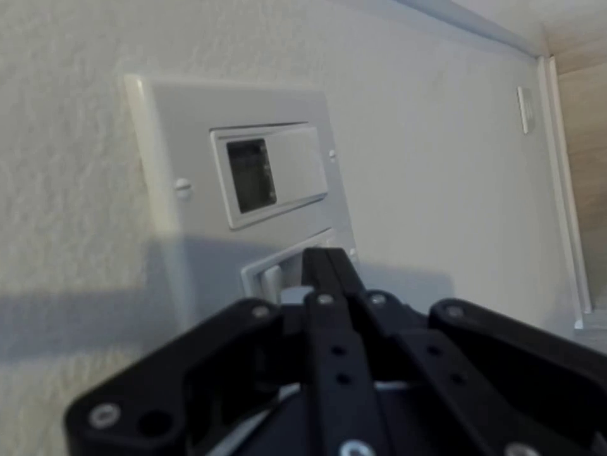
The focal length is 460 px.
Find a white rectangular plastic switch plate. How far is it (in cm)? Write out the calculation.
Pixel: (222, 233)
Edges: (221, 81), (262, 291)
Apparent size = sqrt((262 - 221)^2 + (291 - 81)^2) = 214 px
Real size: about 7.2 cm
Distance from the camera = focal length * real size / apparent size = 460 * 7.2 / 214 = 15.5 cm
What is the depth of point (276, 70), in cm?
19.2
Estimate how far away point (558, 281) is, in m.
0.881
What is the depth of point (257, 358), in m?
0.119
